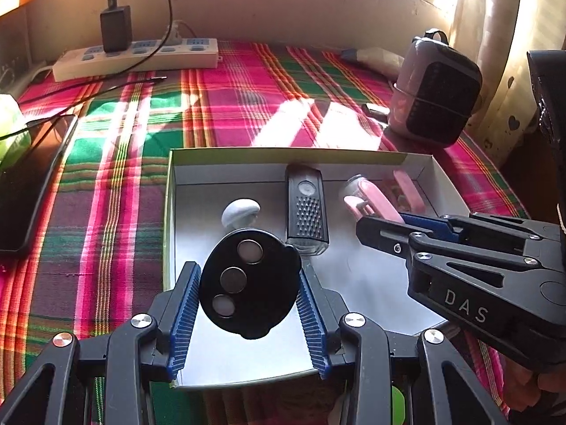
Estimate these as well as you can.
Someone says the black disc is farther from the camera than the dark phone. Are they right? no
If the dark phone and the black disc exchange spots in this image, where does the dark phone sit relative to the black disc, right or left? right
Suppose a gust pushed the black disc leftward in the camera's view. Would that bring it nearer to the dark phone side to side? yes
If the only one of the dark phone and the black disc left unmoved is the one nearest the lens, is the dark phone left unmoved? no
